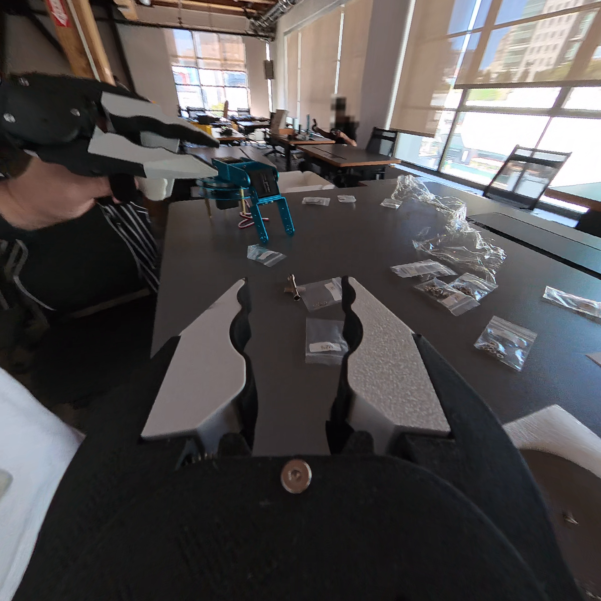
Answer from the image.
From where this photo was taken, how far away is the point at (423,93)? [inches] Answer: I'd say 153.2 inches.
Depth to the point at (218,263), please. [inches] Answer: Approximately 14.4 inches.
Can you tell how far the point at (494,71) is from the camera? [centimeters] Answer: Estimated at 307.1 centimeters.
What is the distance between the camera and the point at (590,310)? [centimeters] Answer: Its depth is about 29.8 centimeters.
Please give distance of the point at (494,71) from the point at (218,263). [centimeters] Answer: Looks like 457.8 centimeters.
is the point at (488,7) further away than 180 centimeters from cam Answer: yes
